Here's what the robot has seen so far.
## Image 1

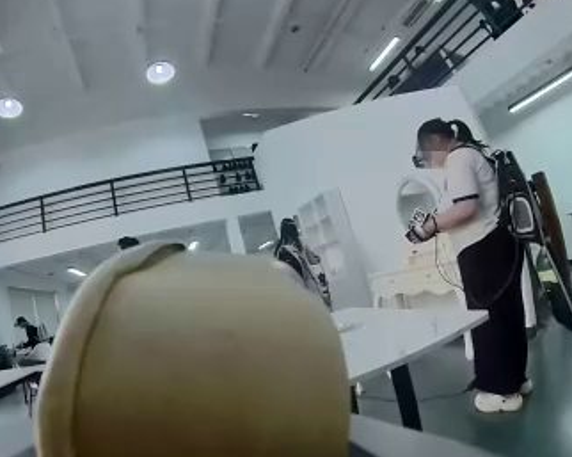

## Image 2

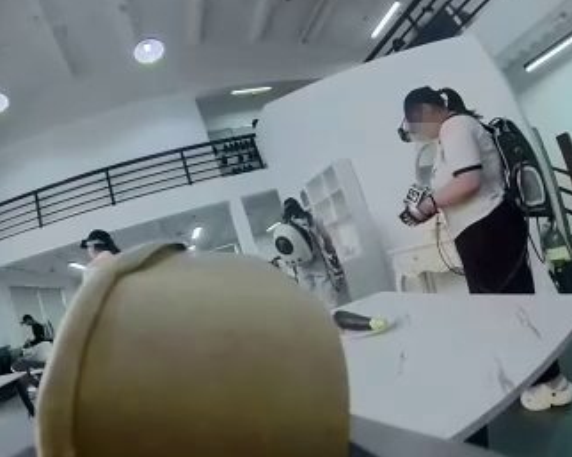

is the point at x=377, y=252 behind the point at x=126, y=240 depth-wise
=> No.
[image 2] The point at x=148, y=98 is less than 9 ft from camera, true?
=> No.
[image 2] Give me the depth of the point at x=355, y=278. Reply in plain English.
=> The estimated depth of the point at x=355, y=278 from the camera is 9.8 ft.
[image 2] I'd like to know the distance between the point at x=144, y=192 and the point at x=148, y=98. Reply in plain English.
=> Going straight from the point at x=144, y=192 to the point at x=148, y=98 covers 6.7 ft.
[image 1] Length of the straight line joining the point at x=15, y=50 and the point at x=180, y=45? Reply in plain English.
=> In the real scene, the point at x=15, y=50 and the point at x=180, y=45 are separated by 10.7 ft, point to point.
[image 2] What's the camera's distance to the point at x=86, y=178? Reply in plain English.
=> Looking through the camera, the point at x=86, y=178 is about 12.9 ft away.
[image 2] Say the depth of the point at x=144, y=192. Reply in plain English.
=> The picture puts the point at x=144, y=192 at a depth of 14.1 ft.
